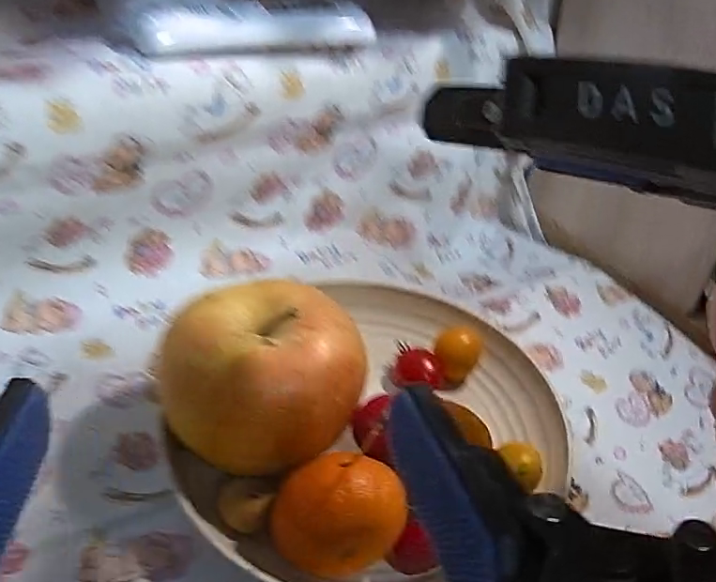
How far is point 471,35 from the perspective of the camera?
1.335 feet

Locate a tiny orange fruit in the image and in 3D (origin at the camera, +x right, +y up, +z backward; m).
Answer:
[458,349], at (0.055, -0.032, -0.307)

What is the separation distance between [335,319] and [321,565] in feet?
0.316

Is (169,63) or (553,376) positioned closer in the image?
(169,63)

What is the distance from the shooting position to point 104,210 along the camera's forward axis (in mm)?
296

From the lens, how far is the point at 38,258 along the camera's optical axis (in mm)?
290

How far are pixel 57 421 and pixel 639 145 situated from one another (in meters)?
0.272

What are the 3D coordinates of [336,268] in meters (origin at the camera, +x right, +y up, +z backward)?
(-0.015, 0.015, -0.390)

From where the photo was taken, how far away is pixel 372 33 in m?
0.323

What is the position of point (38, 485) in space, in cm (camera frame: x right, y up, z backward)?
(-14.0, -9.4, -22.5)

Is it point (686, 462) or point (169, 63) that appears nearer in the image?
point (169, 63)

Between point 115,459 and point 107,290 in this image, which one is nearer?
point 115,459

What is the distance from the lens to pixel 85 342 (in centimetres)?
30.1

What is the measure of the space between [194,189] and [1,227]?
0.382 ft

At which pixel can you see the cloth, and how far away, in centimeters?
[50,211], 27.0 centimeters

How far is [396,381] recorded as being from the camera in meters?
0.307

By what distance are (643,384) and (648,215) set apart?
146 mm

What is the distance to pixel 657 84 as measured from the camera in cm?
9.7

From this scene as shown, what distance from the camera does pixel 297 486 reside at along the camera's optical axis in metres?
0.204
